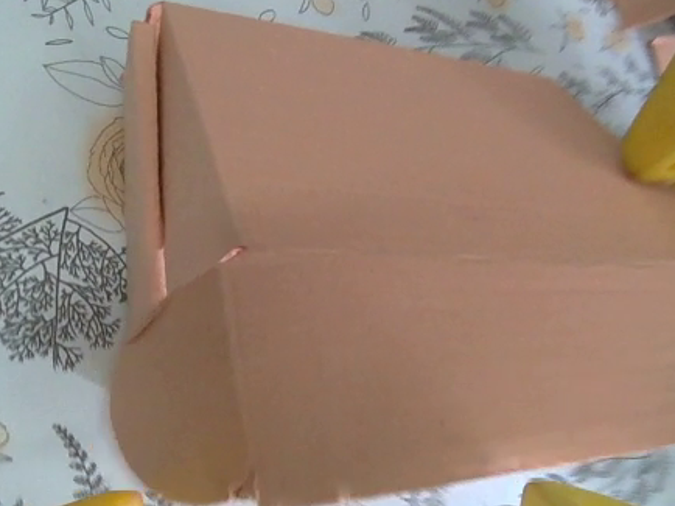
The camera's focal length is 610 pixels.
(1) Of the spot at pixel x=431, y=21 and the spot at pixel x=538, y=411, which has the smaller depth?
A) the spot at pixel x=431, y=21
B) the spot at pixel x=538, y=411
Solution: B
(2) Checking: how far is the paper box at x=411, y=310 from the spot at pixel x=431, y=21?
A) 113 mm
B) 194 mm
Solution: B
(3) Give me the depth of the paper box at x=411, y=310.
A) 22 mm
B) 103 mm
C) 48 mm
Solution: B
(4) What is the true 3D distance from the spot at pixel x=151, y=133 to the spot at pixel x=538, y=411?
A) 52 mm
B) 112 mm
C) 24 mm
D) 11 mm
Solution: B
